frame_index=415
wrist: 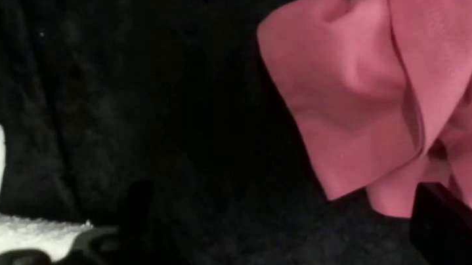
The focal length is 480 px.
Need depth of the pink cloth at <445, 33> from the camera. Roughly 0.176 metres
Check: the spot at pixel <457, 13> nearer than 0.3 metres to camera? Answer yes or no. Yes
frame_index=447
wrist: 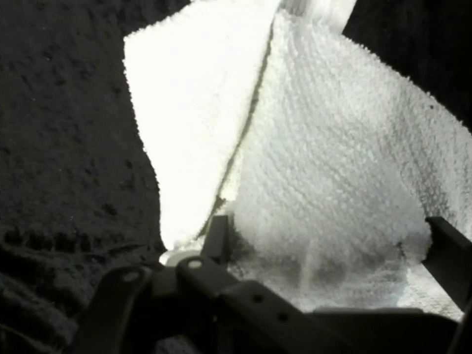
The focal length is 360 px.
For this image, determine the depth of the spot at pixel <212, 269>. Roughly 0.114 metres
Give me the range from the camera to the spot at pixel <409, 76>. Roughly 0.169 metres
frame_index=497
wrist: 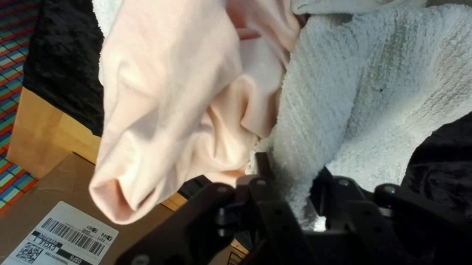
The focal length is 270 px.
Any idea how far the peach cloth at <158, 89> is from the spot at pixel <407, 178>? Roughly 0.306 metres
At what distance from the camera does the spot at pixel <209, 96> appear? Roughly 0.166 metres
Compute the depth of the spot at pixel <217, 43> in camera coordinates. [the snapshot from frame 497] Roughly 0.160 metres
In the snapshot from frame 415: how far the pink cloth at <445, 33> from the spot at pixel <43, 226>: Roughly 0.168 metres
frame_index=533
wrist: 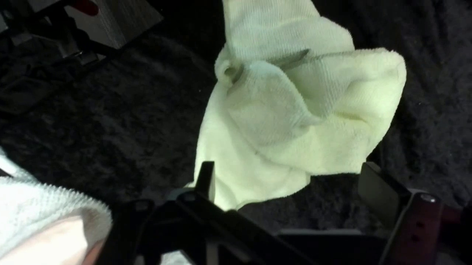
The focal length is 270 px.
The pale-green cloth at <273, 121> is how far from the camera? Roughly 0.225 metres
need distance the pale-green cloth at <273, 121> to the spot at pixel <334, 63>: Roughly 0.068 metres
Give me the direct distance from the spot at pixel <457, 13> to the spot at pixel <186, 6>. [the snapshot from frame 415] Roughly 0.105 metres
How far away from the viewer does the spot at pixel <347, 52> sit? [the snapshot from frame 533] Roughly 0.226 metres
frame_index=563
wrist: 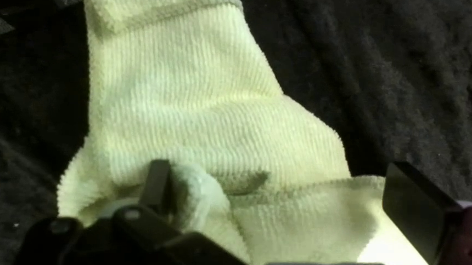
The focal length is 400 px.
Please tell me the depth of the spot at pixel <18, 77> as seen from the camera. Roughly 0.168 metres
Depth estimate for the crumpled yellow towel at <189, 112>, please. Roughly 0.168 metres
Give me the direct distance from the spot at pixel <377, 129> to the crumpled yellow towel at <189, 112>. Roughly 0.100 metres
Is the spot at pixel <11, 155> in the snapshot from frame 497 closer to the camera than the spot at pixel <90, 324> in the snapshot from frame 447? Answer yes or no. No
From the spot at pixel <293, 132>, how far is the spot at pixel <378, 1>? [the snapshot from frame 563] Roughly 0.085 metres
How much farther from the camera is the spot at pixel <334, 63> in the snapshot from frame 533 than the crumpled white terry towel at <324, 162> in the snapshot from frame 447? 0.071 metres
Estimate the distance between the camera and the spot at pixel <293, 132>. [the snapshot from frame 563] Roughly 0.174 metres
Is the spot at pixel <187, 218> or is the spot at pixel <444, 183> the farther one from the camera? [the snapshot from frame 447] The spot at pixel <187, 218>
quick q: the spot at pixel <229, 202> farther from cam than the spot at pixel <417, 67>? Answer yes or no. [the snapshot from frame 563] No
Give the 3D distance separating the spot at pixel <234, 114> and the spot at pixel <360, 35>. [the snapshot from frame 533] Roughly 0.143 metres
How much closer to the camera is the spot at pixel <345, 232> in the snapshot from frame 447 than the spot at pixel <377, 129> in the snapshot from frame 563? 0.064 metres
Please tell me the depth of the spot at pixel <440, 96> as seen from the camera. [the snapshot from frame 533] Roughly 0.261 metres
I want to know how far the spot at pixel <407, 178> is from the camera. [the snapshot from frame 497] Roughly 0.322 metres
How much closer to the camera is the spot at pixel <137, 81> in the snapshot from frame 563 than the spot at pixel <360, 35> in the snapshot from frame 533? 0.089 metres
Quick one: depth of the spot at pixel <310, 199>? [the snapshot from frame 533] Roughly 0.288 metres
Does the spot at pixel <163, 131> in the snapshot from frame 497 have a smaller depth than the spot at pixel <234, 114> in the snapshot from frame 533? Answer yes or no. Yes
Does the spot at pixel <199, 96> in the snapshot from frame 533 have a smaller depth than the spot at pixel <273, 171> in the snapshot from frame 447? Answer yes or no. No
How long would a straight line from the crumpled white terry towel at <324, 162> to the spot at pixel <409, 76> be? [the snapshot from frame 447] Roughly 0.066 metres
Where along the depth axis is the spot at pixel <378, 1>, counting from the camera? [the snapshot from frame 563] Roughly 0.205 metres
